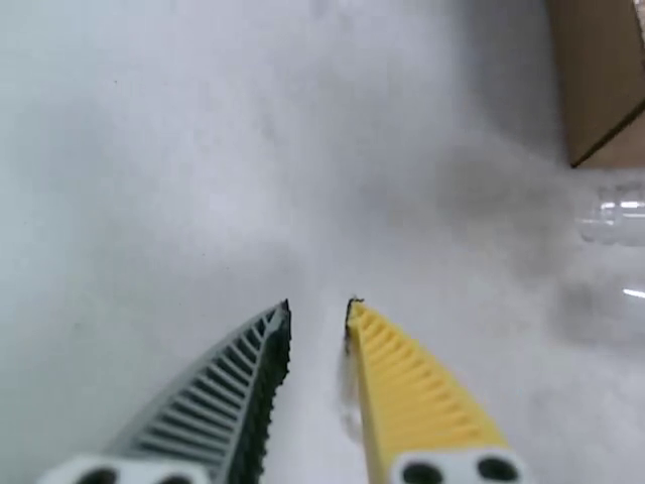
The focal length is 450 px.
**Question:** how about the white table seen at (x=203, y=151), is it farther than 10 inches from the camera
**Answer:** no

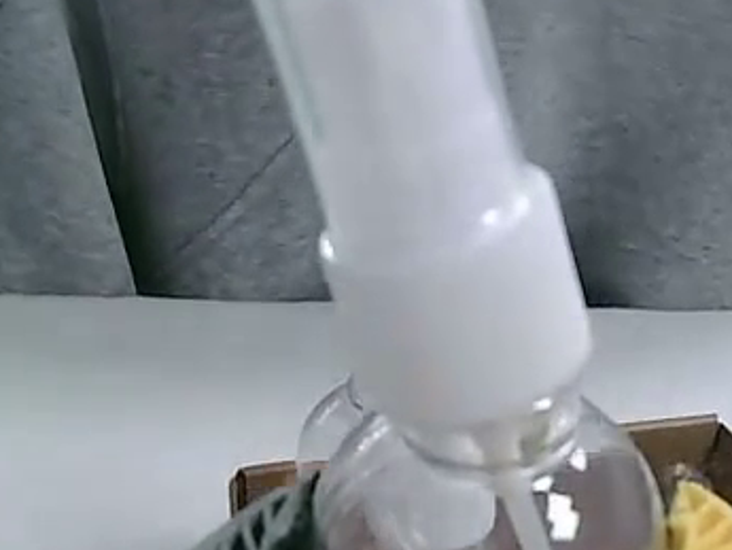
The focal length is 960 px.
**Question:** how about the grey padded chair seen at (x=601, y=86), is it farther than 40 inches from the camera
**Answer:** no

